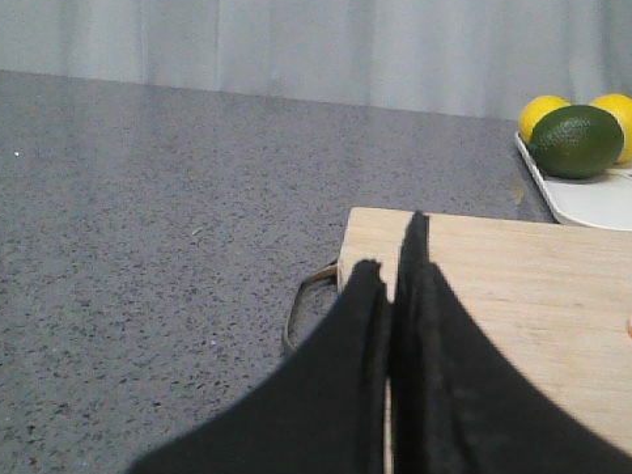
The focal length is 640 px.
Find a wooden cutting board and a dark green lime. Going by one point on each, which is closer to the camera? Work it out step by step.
Wooden cutting board: pixel (554, 291), depth ≈ 33.9 cm
Dark green lime: pixel (577, 140), depth ≈ 54.5 cm
Compare the depths: 33.9 < 54.5
Closer to the camera: wooden cutting board
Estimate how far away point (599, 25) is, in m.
0.758
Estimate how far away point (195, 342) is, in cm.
29.1
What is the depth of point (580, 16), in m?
0.755
